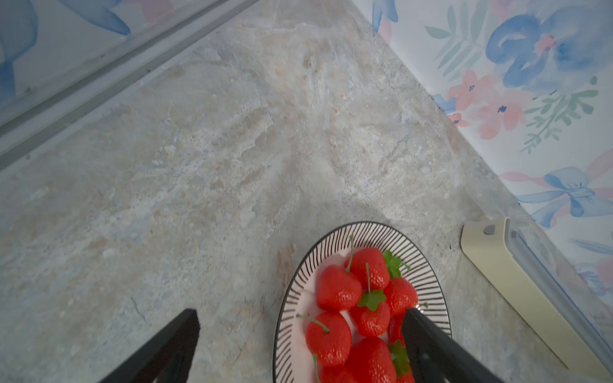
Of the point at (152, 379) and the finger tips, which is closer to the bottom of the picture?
the point at (152, 379)
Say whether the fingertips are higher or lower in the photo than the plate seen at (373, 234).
lower
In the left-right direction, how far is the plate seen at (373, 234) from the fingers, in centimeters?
7.3cm to the right
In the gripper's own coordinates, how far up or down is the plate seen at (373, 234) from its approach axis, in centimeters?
4.4cm down
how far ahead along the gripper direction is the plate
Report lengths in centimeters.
roughly 11.4cm
